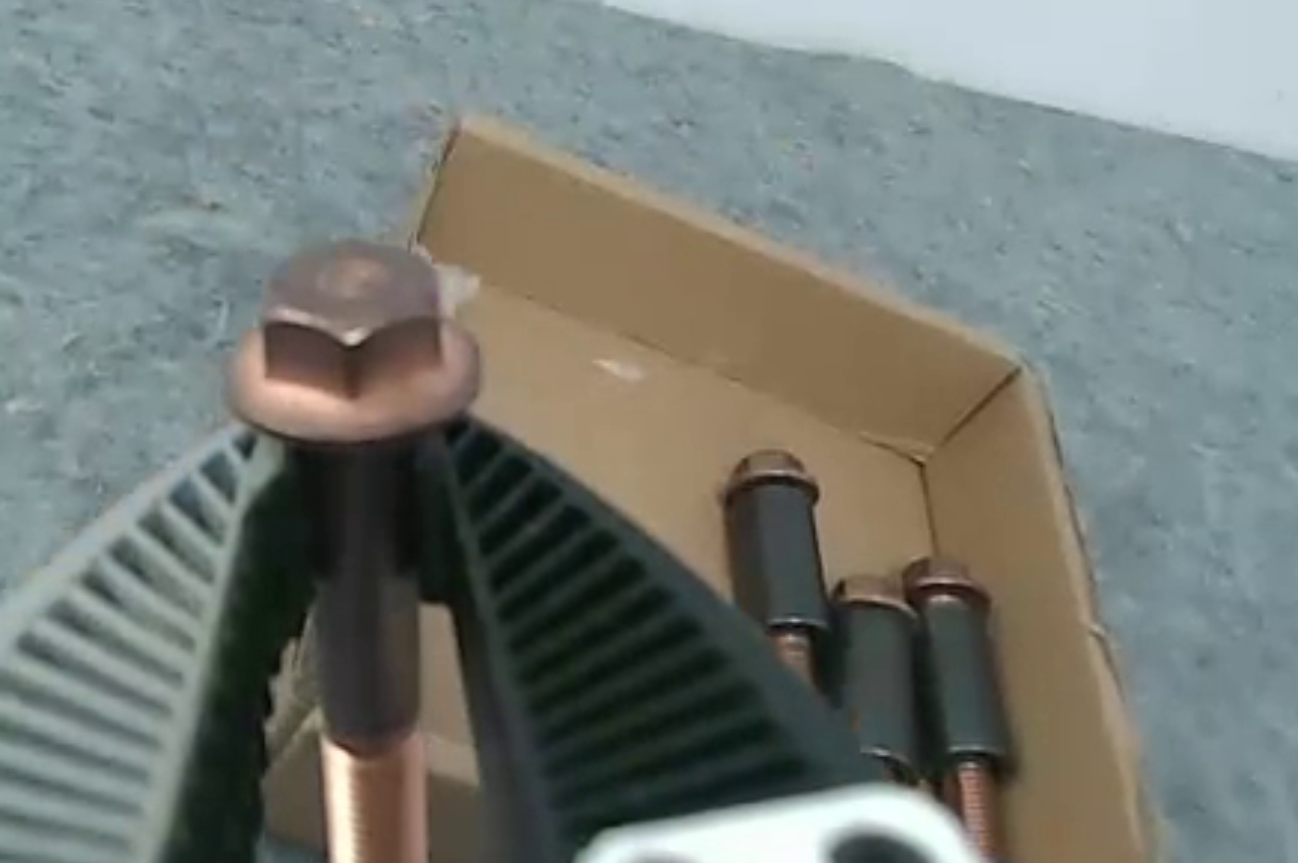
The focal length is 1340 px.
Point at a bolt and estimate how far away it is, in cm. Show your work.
Location: (972, 733)
Edge pixels: (941, 561), (995, 860)
Span in pixels = sqrt((995 - 941)**2 + (860 - 561)**2) = 304 px
Actual span ~ 6.0 cm
Depth = focal length * actual span / span in pixels = 1340 * 6.0 / 304 = 26.4 cm
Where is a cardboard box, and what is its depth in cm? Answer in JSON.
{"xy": [653, 340], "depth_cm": 33.6}
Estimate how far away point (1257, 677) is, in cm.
33.6
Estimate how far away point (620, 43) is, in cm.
46.5
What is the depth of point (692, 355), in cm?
33.7
